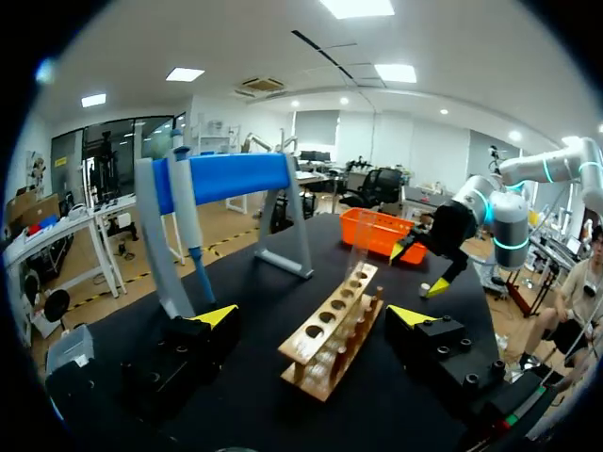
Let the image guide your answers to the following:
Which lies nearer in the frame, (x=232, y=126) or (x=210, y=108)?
(x=210, y=108)

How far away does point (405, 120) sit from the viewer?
4.069 m

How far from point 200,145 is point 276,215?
2.943 m

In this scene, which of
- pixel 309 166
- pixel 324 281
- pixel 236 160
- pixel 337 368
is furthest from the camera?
pixel 309 166

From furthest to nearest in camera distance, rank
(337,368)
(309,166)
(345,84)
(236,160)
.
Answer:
(309,166), (345,84), (236,160), (337,368)

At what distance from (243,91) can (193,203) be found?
4908 mm

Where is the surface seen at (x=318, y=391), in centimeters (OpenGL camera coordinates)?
(0.9, -19.5, -19.5)

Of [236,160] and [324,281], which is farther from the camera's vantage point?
[324,281]

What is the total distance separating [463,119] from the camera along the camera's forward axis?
9.490ft

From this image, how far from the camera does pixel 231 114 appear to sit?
412.4 centimetres

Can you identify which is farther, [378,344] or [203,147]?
[203,147]

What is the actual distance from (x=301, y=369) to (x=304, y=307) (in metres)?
0.161

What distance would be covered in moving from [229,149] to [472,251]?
5.671 m

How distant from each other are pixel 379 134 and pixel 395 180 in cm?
234.8

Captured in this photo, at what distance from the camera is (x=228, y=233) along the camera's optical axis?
8.053 ft

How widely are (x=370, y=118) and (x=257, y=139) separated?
12.119 ft

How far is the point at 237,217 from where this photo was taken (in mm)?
3041

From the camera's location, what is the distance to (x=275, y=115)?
5296 millimetres

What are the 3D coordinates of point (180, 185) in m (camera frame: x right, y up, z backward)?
(-0.144, 0.056, -0.181)

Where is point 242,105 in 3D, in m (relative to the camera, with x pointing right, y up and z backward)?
(-1.838, 3.466, -4.278)

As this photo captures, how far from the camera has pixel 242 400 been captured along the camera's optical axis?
0.583 ft

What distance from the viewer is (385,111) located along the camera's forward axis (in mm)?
4265

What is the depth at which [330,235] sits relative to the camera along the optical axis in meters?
0.692
